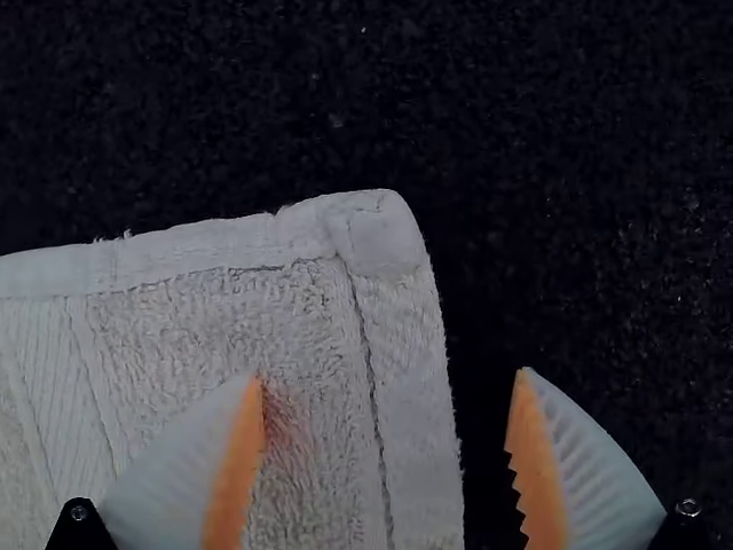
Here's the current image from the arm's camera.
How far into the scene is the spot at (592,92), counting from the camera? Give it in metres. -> 0.104
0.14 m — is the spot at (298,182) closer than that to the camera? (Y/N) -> Y
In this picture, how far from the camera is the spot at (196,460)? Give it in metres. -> 0.112
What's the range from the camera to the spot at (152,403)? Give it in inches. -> 4.5
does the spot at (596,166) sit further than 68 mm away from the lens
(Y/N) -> Y
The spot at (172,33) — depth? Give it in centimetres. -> 10.6
